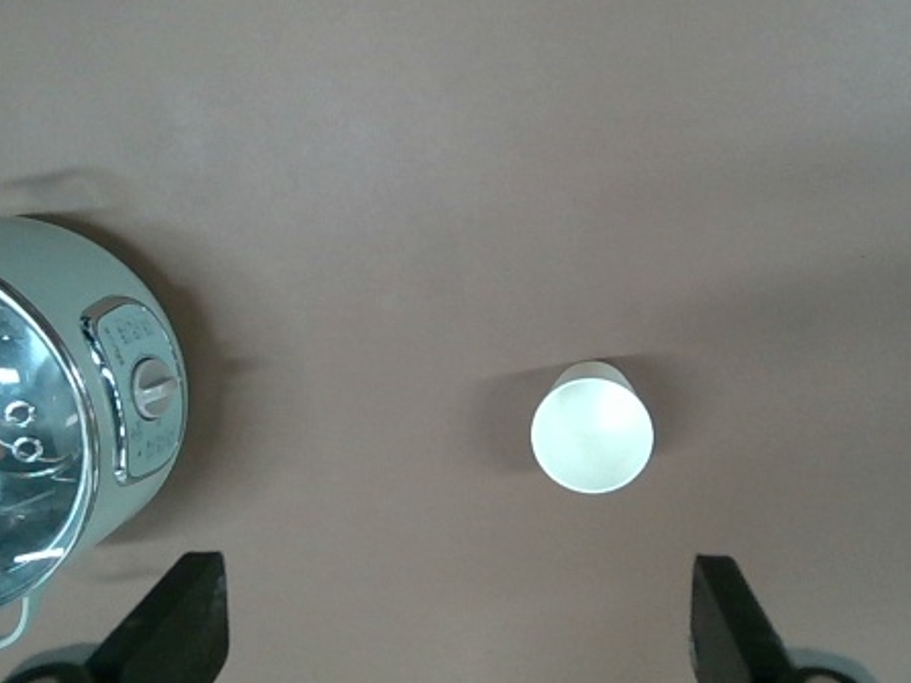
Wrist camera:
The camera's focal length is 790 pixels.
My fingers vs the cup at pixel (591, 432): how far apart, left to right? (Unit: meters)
right by 0.061 meters
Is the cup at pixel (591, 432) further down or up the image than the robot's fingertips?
up
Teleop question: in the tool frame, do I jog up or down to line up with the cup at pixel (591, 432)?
down
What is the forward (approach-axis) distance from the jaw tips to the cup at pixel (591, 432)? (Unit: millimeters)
about 328 millimeters
